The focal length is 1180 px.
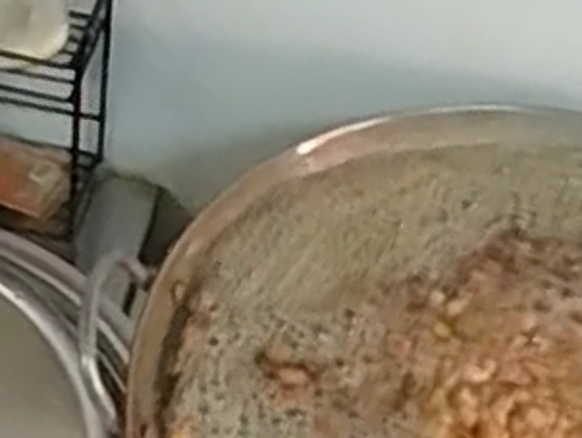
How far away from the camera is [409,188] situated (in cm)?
72.9

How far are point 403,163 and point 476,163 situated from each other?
0.05 meters

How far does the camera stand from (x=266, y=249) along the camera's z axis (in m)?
0.68

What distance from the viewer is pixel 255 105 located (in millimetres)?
942

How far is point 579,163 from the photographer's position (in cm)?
76.9

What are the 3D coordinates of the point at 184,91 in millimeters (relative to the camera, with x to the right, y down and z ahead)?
(-83, -99, 917)

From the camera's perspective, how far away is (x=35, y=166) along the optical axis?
869 mm

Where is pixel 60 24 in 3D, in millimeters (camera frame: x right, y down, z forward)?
(-150, -127, 761)

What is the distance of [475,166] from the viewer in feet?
2.46

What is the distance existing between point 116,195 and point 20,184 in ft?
0.27

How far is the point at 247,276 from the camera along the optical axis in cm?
66.2

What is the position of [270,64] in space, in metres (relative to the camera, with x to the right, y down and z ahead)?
(-0.017, -0.122, 0.940)

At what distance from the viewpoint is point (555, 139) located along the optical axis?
77.4 cm

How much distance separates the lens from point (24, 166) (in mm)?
865
